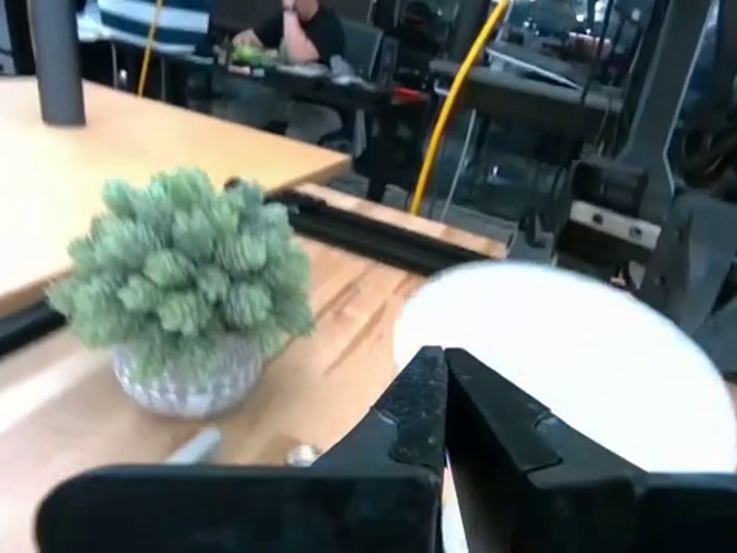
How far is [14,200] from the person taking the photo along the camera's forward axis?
0.55 metres

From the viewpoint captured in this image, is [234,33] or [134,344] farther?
[234,33]

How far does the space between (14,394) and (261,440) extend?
0.498 ft

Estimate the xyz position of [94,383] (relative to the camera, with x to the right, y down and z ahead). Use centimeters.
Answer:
(-17.6, 6.9, 32.3)

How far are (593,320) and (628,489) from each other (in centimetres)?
13.2

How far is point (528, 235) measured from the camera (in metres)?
0.64

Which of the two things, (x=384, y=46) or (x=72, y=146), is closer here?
(x=72, y=146)

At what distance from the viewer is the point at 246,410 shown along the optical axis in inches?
12.85

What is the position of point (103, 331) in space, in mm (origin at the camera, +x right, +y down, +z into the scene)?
(-129, 27, 245)

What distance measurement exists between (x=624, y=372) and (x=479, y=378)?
83 millimetres

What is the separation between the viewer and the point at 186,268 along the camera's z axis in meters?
0.26

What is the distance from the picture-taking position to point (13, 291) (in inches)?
15.90

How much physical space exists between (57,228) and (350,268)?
0.30 metres

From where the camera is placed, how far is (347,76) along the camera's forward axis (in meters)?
1.99

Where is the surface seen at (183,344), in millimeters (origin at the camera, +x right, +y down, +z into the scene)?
(-94, 35, 255)

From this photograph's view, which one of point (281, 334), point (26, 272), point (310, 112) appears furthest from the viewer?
point (310, 112)

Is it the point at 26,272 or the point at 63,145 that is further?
the point at 63,145

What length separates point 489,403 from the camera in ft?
0.25

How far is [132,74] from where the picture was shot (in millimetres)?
2125

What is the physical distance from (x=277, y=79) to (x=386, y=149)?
675 millimetres

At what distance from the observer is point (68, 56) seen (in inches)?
30.92

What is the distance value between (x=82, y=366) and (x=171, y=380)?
100 mm

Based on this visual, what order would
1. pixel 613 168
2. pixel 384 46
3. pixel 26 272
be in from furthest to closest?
pixel 384 46 → pixel 26 272 → pixel 613 168
